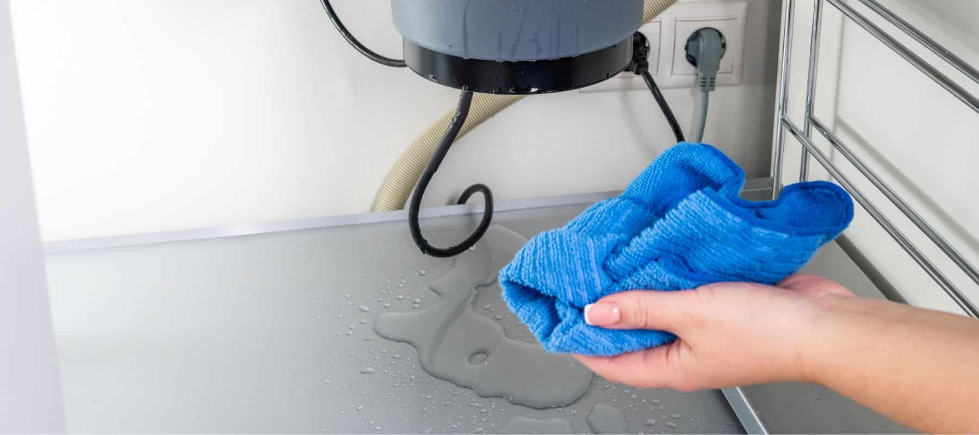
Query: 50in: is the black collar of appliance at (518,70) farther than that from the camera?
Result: No
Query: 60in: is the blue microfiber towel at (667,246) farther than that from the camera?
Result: No
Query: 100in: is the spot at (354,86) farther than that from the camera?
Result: No
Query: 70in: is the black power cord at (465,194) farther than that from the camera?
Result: No
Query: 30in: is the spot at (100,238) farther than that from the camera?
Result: Yes
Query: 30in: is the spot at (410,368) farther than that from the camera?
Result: Yes
